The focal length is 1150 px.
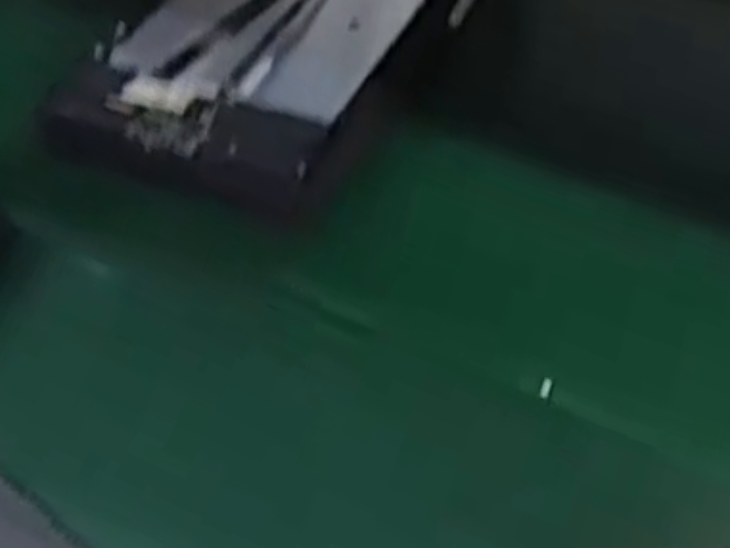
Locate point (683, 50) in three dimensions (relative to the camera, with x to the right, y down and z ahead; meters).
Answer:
(0.253, -0.178, 0.898)

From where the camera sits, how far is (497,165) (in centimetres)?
57.5

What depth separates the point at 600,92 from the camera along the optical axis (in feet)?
2.908

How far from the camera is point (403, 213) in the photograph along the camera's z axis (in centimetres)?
54.1

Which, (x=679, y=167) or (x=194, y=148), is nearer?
(x=194, y=148)

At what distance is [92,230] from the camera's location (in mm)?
528

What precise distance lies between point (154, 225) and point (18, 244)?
59 millimetres

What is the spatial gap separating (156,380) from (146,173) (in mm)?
106

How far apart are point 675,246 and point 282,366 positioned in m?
0.236

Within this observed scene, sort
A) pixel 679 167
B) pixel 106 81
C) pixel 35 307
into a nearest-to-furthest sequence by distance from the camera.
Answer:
pixel 35 307 → pixel 106 81 → pixel 679 167

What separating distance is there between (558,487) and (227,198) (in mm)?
202

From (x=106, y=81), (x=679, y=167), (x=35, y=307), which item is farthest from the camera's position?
(x=679, y=167)

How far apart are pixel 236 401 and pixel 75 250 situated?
0.332 ft

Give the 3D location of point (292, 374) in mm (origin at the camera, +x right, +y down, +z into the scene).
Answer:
(-31, 44, 509)

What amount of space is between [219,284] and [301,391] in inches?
2.42

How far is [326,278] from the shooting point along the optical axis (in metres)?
0.529

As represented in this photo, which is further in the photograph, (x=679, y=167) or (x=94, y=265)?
(x=679, y=167)

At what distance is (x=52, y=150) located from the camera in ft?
1.779

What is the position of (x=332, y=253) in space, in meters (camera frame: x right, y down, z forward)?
(-0.014, -0.009, 0.531)

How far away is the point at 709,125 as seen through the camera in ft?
3.019

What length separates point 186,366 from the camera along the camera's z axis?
0.496 metres

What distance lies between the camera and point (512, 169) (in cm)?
57.8
